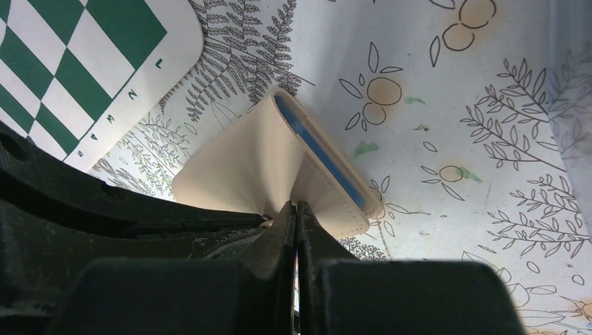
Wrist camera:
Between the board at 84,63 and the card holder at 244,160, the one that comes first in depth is the card holder.
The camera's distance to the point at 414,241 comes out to 14.9 centimetres.
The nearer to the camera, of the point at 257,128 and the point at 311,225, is the point at 311,225.
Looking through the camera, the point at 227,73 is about 13.9 centimetres away.
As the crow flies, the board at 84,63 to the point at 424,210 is 20.4 centimetres.
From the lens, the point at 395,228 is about 14.9 centimetres away.
